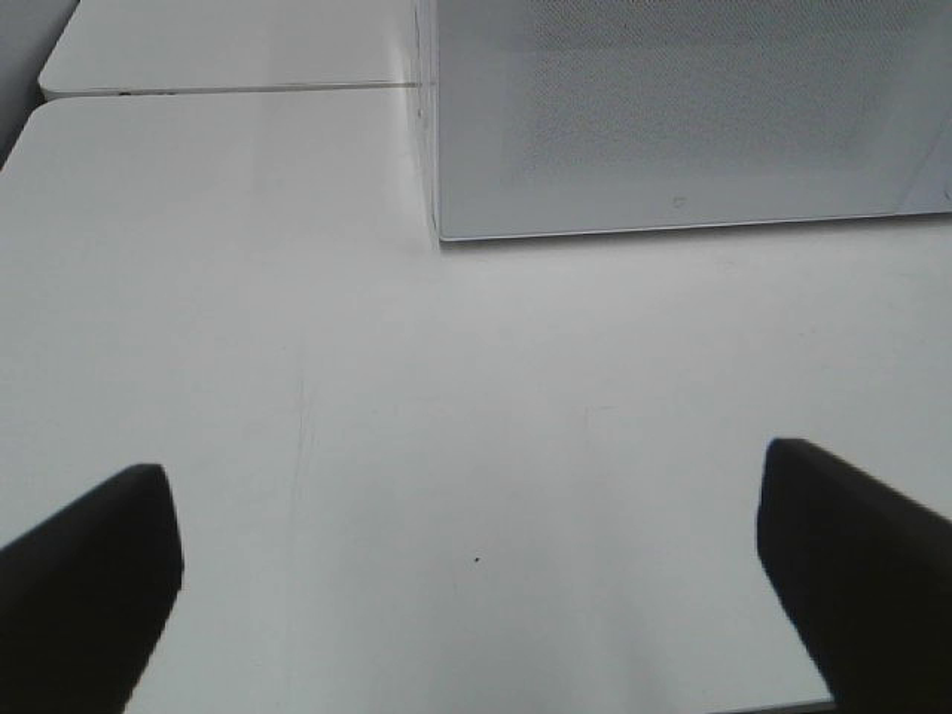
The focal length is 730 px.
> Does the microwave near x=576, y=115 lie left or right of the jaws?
right
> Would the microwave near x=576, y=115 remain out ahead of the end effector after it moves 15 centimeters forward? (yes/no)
Yes
